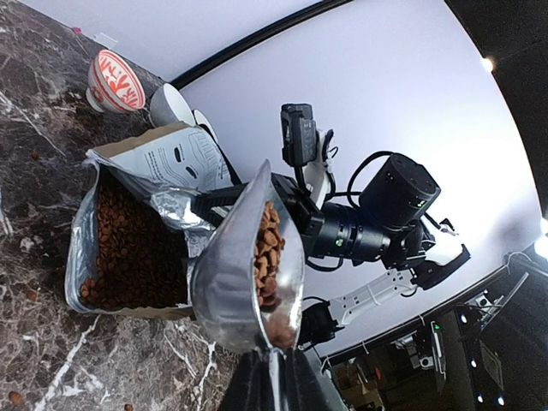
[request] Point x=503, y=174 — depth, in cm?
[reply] 72.1 centimetres
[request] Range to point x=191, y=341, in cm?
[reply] 35.9 centimetres
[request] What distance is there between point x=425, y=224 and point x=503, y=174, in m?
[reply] 0.676 metres
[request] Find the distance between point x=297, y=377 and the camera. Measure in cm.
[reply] 7.2 centimetres
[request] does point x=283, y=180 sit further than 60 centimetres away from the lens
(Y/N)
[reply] N
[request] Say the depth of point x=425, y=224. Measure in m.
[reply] 0.344 metres
